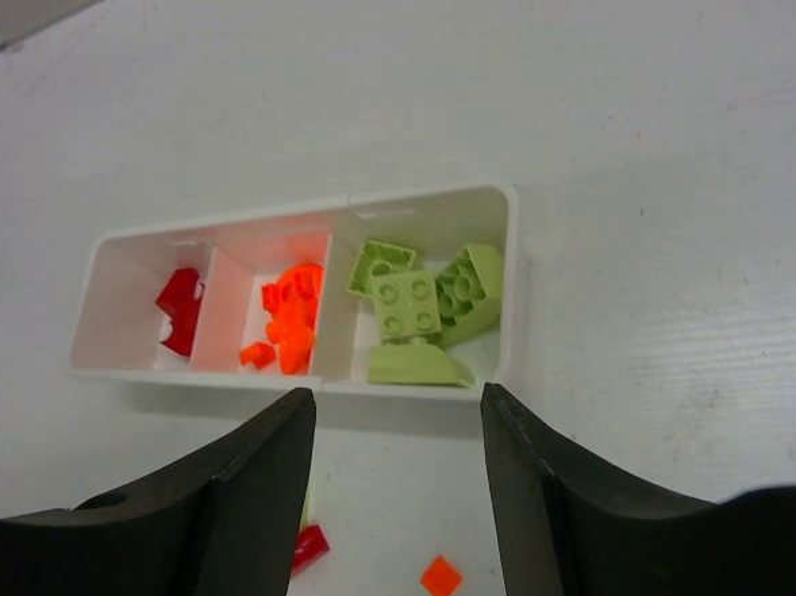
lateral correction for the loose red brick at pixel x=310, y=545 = left
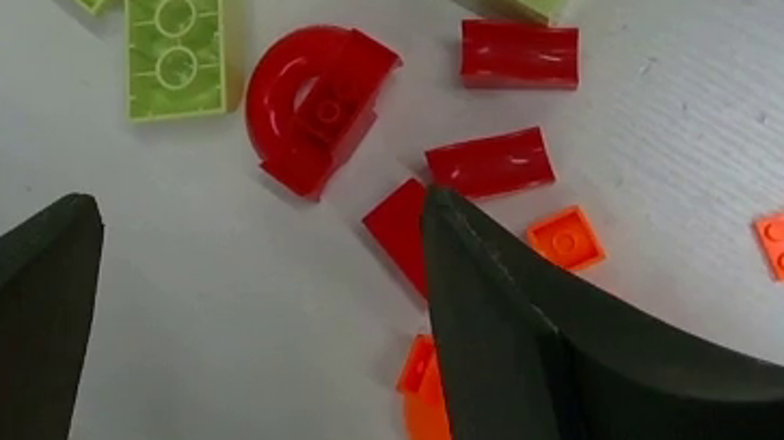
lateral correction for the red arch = right
